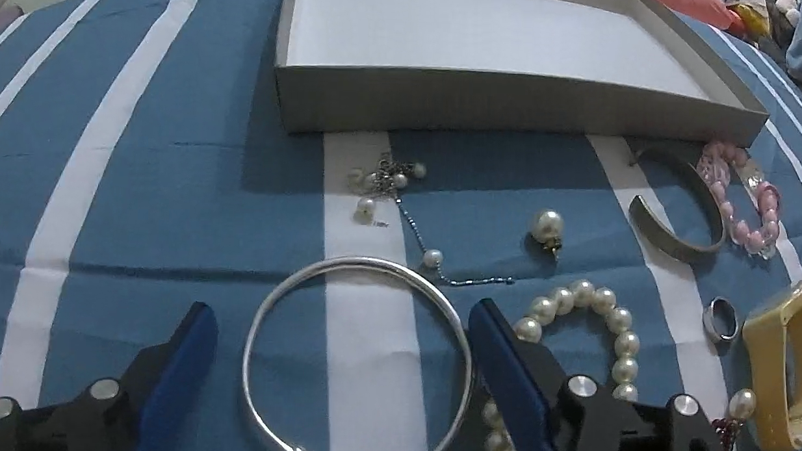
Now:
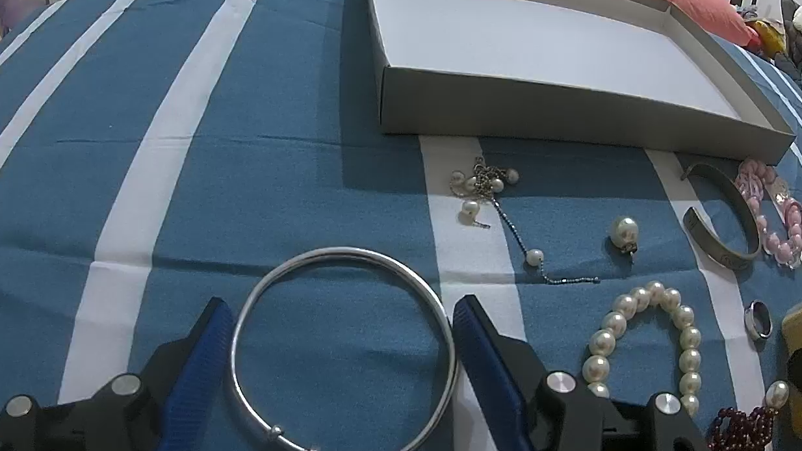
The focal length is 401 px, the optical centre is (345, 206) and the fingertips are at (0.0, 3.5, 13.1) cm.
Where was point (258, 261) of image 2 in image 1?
[153, 265]
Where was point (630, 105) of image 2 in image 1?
[570, 89]
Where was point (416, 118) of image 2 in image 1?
[317, 116]
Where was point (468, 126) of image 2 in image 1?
[380, 120]
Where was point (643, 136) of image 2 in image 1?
[586, 121]
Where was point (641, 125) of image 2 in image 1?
[584, 110]
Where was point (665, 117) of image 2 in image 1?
[612, 99]
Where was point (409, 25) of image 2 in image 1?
[338, 21]
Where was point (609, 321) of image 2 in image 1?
[521, 328]
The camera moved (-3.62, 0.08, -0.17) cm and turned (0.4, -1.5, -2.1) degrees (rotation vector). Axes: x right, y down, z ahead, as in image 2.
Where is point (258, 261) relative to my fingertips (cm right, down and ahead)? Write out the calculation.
Match in image 1: (153, 265)
Lens distortion: too large to triangulate
Depth ≈ 13.6 cm
Right of the camera = (x - centre x) × depth / focal length = (258 - 345) × 13.6 / 401 = -3.0 cm
Down from the camera = (y - centre y) × depth / focal length = (261 - 206) × 13.6 / 401 = 1.9 cm
Offset = (right, down, depth) - fingertips = (-3.0, 1.9, 13.6) - (0.0, 3.5, 13.1) = (-3.0, -1.6, 0.5) cm
Would the fingertips close on that exact spot? maybe
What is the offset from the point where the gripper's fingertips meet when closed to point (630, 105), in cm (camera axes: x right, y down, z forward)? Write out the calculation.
Match in image 1: (570, 89)
Lens distortion: too large to triangulate
Depth ≈ 14.8 cm
Right of the camera ≈ 13.4 cm
Down from the camera ≈ -4.7 cm
Offset = (right, down, depth) - fingertips = (13.4, -4.7, 14.8) - (0.0, 3.5, 13.1) = (13.4, -8.2, 1.7) cm
Would the fingertips close on that exact spot? no
